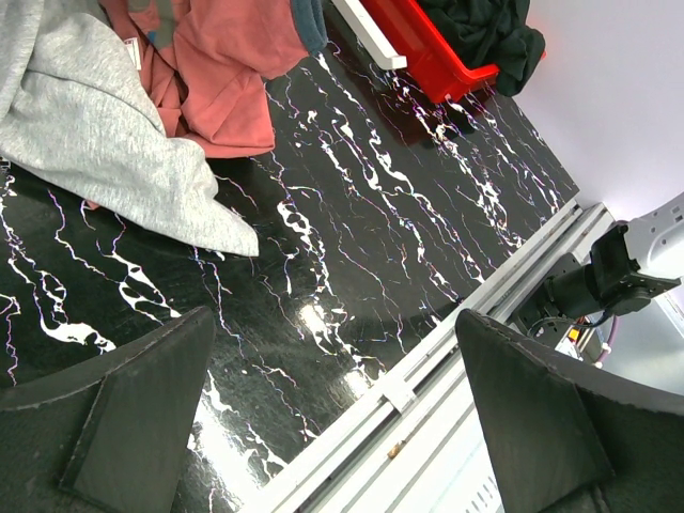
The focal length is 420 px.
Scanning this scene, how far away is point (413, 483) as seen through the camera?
1.239ft

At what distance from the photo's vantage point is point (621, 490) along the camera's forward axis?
65 millimetres

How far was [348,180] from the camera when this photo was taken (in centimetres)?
48.8

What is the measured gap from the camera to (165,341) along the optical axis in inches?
4.18

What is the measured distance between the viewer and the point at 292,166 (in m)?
0.46

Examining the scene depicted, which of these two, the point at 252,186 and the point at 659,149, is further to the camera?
the point at 659,149

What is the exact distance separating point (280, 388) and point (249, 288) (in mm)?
92

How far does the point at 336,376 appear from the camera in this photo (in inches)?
15.10

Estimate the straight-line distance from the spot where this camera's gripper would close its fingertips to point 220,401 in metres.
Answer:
0.22

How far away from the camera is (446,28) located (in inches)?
22.72

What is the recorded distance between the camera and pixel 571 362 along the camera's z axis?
92mm

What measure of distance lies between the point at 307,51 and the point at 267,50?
33mm

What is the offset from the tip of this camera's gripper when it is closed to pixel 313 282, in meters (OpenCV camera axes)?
(-0.027, 0.003, 0.262)

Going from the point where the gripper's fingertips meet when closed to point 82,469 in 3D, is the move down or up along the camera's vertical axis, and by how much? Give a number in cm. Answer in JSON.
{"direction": "down", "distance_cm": 1.7}

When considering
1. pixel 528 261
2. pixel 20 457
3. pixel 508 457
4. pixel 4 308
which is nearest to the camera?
pixel 20 457

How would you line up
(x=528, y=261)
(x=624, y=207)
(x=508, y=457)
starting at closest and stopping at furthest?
1. (x=508, y=457)
2. (x=528, y=261)
3. (x=624, y=207)

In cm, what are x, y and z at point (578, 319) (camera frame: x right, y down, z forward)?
(32.7, 8.1, 57.4)

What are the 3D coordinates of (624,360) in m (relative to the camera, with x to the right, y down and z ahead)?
(0.420, 0.150, 0.615)

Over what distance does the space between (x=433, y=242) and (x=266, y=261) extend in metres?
0.22

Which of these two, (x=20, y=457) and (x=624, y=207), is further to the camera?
(x=624, y=207)

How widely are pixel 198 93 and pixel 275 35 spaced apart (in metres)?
0.09

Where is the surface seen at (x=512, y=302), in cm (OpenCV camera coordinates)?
(22.0, 5.5, 54.1)

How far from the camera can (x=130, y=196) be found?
1.067 ft

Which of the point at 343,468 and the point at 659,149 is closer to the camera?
the point at 343,468

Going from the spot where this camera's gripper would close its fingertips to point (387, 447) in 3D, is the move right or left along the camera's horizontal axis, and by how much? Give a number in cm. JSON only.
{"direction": "right", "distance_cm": 4.2}

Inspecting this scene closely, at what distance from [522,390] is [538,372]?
10 millimetres

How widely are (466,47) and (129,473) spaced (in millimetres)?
643
